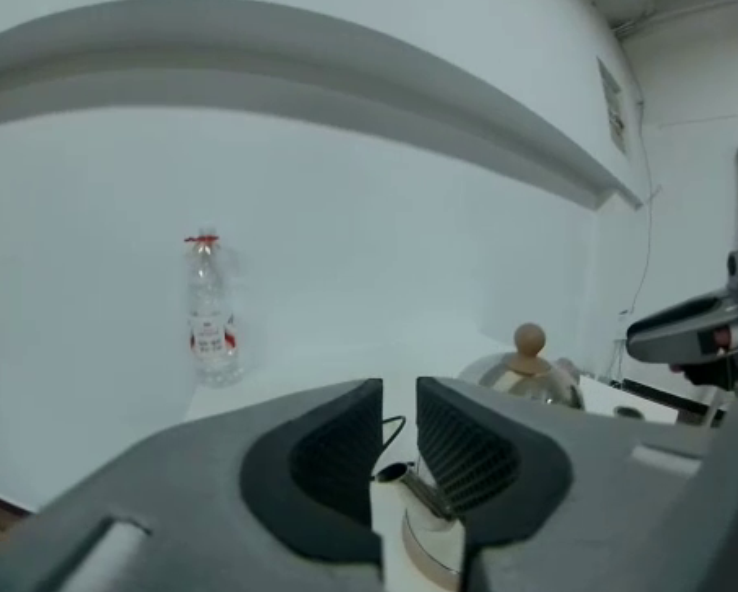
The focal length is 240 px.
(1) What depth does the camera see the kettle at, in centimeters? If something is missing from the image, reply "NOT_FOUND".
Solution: It's 14.8 cm away.
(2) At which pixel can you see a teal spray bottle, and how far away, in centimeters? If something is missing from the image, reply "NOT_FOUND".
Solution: NOT_FOUND
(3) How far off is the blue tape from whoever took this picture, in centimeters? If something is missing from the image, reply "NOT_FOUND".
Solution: NOT_FOUND
